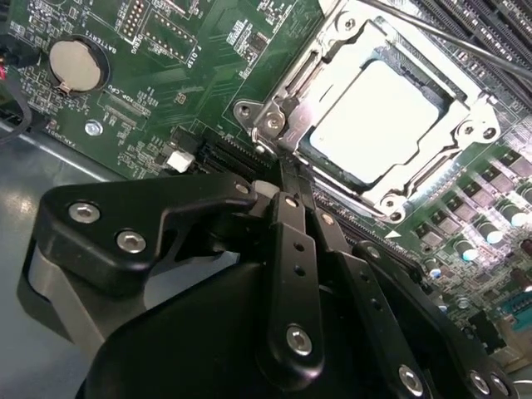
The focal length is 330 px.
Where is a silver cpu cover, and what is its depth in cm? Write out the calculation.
Location: (385, 120)
Opposite edges: (319, 175), (432, 44)
Size in pixels = sqrt((432 - 319)**2 + (175 - 44)**2) = 173 px
Physical size ~ 6.9 cm
Distance = focal length * physical size / size in pixels = 330 * 6.9 / 173 = 13.2 cm
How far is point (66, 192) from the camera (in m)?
0.073
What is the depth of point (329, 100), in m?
0.134
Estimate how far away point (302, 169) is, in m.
0.152
